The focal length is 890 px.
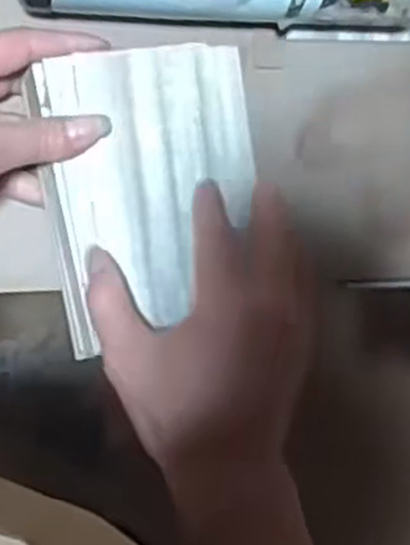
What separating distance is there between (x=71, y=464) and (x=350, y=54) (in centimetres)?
68.8

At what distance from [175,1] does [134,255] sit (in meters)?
0.137

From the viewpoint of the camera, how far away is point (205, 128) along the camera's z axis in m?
0.502

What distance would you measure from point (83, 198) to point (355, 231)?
18.4 cm

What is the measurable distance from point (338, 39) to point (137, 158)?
0.175 meters

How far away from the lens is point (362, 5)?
502 mm

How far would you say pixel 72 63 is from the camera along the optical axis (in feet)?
1.562

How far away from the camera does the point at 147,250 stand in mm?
482

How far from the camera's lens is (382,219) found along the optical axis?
1.862 ft

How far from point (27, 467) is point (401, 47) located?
0.720 m

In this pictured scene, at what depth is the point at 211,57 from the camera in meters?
0.503

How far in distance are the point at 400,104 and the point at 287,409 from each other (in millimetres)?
234

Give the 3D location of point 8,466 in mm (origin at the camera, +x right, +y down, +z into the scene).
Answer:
(-239, 235, 1072)

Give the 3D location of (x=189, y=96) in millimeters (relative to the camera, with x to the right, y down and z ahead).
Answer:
(-9, -99, 499)

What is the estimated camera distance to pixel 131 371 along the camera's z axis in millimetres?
433

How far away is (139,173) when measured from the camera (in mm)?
484

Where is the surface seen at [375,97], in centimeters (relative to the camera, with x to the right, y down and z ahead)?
(10.9, -11.3, 58.2)

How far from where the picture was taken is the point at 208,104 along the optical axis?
50.2cm
